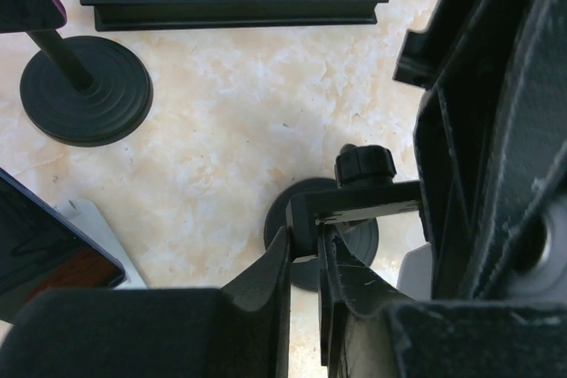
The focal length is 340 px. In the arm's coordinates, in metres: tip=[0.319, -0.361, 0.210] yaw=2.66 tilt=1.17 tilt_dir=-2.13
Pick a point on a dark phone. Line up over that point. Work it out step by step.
Dark phone: pixel (34, 255)
Spot straight below the gripper: (310, 233)
Gap right in the picture ≈ -0.154 m
Gap up in the picture ≈ -0.005 m
Picture right, in the arm's axes = (cos(yaw), sin(yaw)) = (cos(2.66), sin(2.66)) = (-0.886, 0.463)
Picture up, in the arm's axes = (-sin(yaw), cos(yaw)) = (-0.463, -0.886)
Move = gap right · picture right + gap up · picture up = -0.154 · (-0.886, 0.463) + (-0.005) · (-0.463, -0.886) = (0.139, -0.067) m
Target = tip + move = (0.319, -0.361) + (0.139, -0.067) = (0.458, -0.428) m
Length of the move = √(0.139² + (-0.067)²) = 0.154 m
Lined up before moving (within 0.02 m)? 0.154 ≥ 0.02, so no
